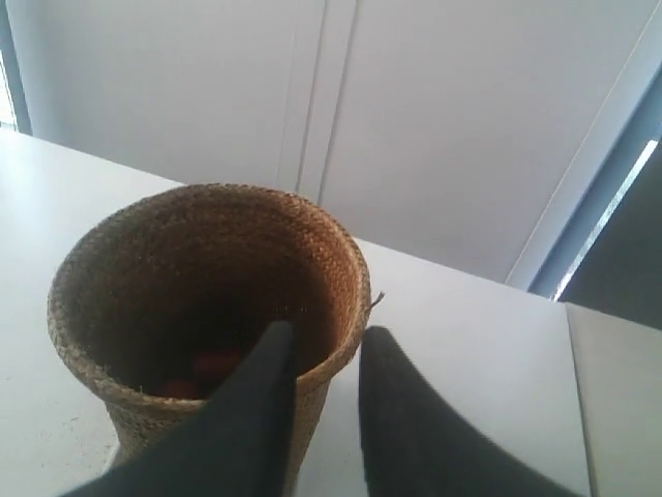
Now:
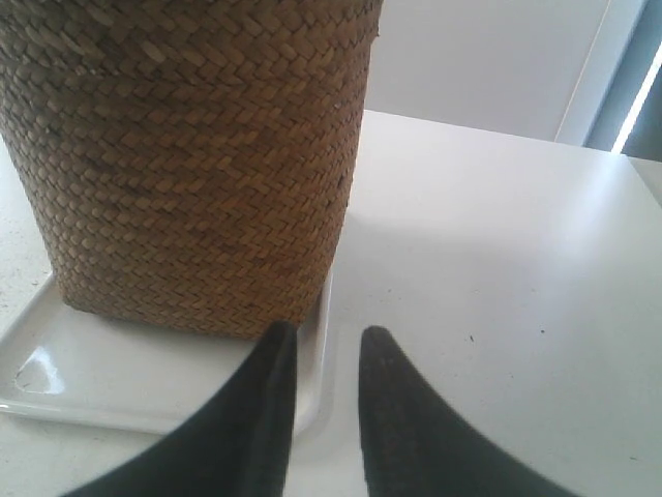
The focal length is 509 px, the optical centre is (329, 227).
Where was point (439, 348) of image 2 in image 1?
out of view
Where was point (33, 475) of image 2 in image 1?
out of view
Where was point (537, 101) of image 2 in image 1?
[516, 208]
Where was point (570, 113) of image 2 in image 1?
[544, 220]
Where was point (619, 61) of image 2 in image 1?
[588, 187]
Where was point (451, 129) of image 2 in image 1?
[426, 268]
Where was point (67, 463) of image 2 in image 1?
out of view
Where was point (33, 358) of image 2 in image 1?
out of view
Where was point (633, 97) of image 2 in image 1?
[599, 217]
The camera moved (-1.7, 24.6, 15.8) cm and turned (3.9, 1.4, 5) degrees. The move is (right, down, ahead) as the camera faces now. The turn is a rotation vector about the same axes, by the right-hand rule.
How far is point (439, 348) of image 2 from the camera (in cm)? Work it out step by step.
Same point in image 1: out of view, so can't triangulate
Estimated depth ≈ 35.6 cm
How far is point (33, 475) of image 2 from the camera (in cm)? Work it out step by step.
Same point in image 1: out of view, so can't triangulate
Estimated depth ≈ 25.6 cm
